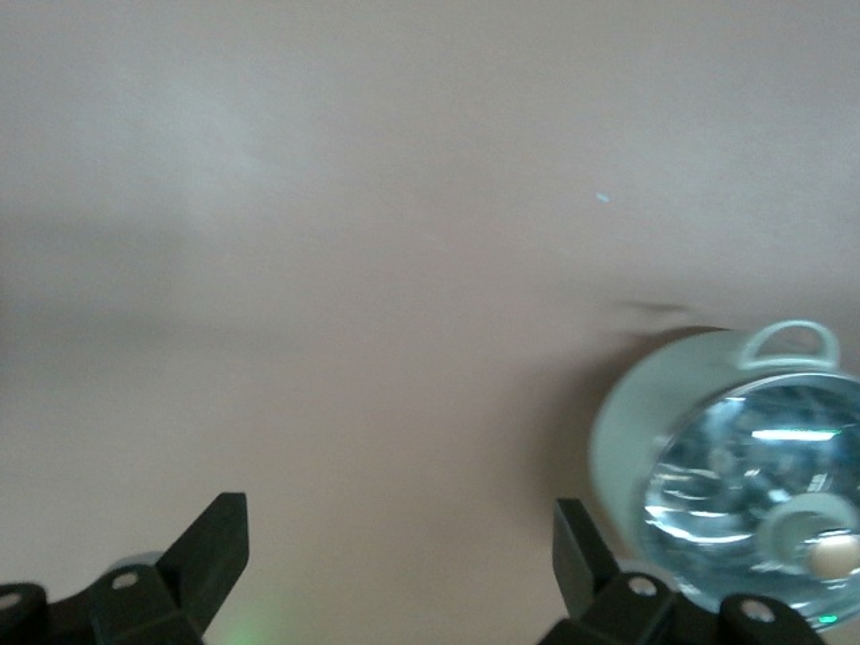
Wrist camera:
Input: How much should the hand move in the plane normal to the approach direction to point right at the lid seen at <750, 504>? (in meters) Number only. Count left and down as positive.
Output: (-0.284, 0.115)
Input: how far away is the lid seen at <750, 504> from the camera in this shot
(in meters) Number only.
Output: 0.448
